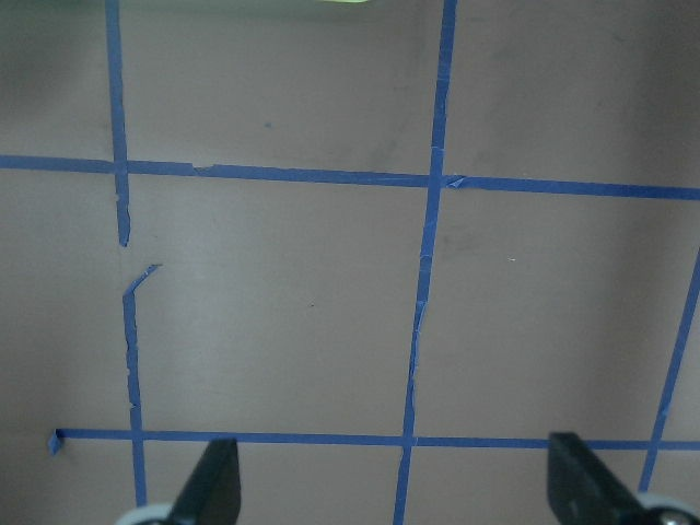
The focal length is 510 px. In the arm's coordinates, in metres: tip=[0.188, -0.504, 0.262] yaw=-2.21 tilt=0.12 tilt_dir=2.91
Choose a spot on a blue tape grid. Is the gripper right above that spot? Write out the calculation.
Blue tape grid: pixel (120, 166)
Going straight down, the gripper lands at: (353, 266)
Error right in the image ≈ -0.177 m
Error up in the image ≈ 0.085 m
Image right, in the arm's axes = (cos(yaw), sin(yaw)) = (cos(-2.21), sin(-2.21)) = (-0.597, -0.803)
Image up, in the arm's axes = (-sin(yaw), cos(yaw)) = (0.803, -0.597)
Move = error right × image right + error up × image up = -0.177 × (-0.597, -0.803) + 0.085 × (0.803, -0.597) = (0.174, 0.091) m
New position = tip + move = (0.188, -0.504) + (0.174, 0.091) = (0.362, -0.413) m
Length of the move = √(0.174² + 0.091²) = 0.196 m
Lined up (within 0.02 m)? 0.196 ≥ 0.02, so no
